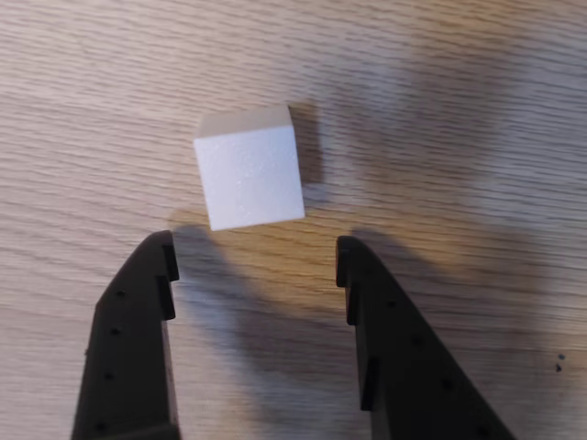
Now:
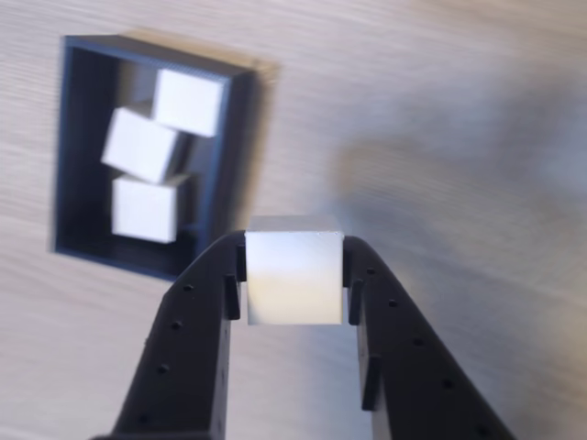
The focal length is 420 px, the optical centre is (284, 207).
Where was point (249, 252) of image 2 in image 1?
moved
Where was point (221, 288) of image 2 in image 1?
on the gripper
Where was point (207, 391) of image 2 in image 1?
on the gripper
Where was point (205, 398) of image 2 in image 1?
on the gripper
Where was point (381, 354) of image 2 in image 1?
on the gripper
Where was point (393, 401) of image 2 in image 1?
on the gripper
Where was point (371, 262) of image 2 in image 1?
on the gripper
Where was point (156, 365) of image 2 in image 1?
on the gripper
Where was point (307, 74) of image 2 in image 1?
out of view
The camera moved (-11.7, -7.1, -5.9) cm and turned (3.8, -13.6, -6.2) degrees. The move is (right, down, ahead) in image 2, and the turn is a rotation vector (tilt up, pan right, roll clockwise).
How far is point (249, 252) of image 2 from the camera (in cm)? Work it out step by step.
In image 1: it moved, so can't triangulate
Depth ≈ 12.0 cm
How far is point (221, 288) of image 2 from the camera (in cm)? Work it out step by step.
In image 1: it moves with the camera, so can't triangulate
Depth ≈ 10.2 cm
